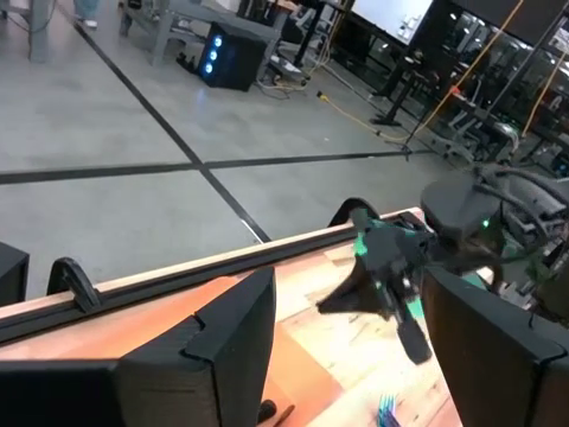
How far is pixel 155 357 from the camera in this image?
0.06m

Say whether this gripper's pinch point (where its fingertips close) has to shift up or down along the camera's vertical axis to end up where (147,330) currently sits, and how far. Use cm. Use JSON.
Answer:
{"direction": "down", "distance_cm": 11.5}

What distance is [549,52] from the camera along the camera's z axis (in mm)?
3737

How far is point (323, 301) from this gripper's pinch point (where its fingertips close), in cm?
34.7

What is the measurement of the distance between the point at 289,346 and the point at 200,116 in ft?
8.50

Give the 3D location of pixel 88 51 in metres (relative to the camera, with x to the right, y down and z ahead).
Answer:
(-1.444, -1.197, 2.950)

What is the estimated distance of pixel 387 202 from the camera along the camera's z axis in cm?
309.0

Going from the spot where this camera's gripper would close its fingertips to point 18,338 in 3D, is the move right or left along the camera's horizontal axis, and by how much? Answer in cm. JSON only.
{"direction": "left", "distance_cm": 27.8}

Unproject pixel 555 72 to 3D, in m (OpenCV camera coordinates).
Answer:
(2.799, -1.454, 3.736)

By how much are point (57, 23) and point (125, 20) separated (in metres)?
0.58

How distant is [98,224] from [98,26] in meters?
2.49

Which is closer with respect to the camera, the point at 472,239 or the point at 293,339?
the point at 472,239

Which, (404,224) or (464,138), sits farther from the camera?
(464,138)

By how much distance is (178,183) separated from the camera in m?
2.14

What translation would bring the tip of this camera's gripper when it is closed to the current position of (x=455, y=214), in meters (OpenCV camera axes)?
(0.134, -0.020, 0.222)

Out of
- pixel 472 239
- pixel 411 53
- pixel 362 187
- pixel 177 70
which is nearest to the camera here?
pixel 472 239

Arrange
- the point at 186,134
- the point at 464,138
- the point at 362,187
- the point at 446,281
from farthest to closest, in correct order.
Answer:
the point at 464,138 > the point at 362,187 > the point at 186,134 > the point at 446,281

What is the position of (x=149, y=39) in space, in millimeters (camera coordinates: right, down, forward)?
(-1238, -1608, 3656)

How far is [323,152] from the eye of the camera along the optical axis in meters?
3.32

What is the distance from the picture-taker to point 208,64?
3.33 meters

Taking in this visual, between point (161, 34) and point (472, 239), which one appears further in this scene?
point (161, 34)

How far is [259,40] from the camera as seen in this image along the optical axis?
334.9 cm

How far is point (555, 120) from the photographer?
3.79 meters

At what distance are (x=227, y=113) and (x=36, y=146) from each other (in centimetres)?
149.5

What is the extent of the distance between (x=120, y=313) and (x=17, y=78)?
7.958 ft

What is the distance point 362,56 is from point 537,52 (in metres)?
2.19

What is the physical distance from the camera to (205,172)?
2332 millimetres
